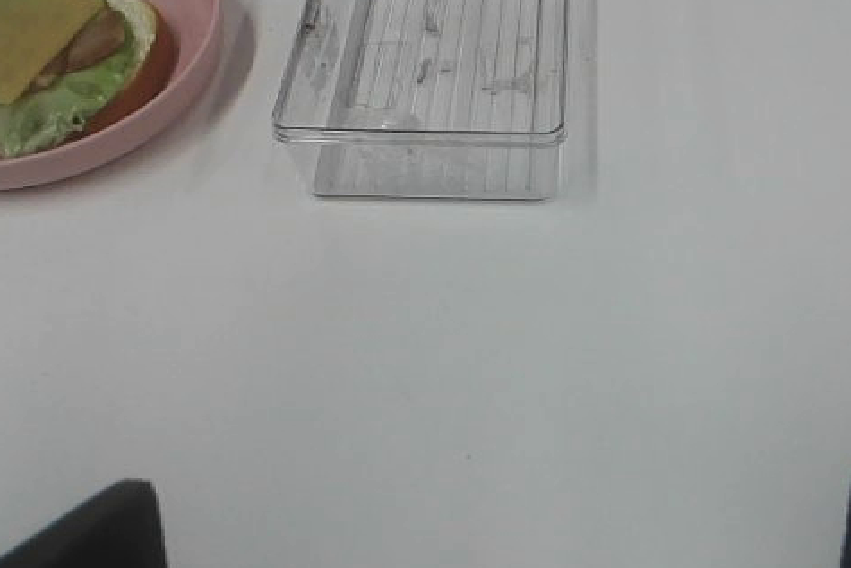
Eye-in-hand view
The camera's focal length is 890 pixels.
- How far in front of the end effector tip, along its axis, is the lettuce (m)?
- About 0.345 m.
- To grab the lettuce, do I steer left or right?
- Left.
